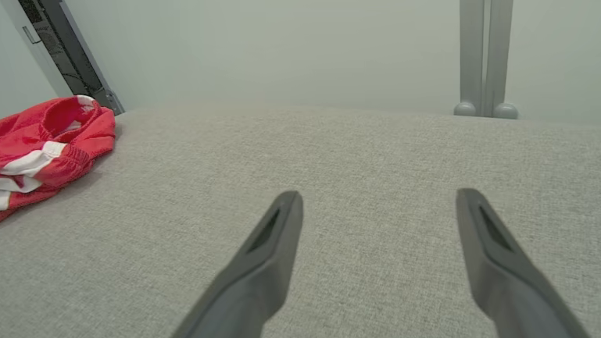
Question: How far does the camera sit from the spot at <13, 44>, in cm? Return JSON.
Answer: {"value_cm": 81.3}

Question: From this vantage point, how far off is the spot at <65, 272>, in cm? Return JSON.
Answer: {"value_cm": 30.6}

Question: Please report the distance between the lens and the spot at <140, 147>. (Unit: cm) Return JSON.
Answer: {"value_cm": 46.2}

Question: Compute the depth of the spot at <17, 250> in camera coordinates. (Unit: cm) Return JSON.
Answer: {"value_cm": 34.8}

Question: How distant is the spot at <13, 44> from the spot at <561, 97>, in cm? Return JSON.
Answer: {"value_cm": 100.0}

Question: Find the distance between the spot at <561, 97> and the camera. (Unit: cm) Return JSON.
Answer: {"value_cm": 55.9}

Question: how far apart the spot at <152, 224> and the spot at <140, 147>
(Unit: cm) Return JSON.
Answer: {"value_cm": 16.6}

